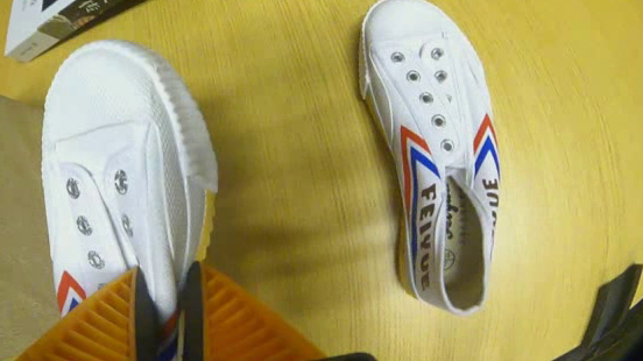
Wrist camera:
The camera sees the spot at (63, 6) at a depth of 307 millimetres.
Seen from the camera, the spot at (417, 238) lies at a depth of 249 millimetres.
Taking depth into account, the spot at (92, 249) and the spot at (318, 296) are 206 millimetres apart.
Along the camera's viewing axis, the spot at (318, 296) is 305 millimetres out.
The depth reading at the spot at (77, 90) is 134 millimetres.
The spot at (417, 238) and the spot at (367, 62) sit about 147 millimetres from each other.
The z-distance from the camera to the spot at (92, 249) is 136 millimetres.
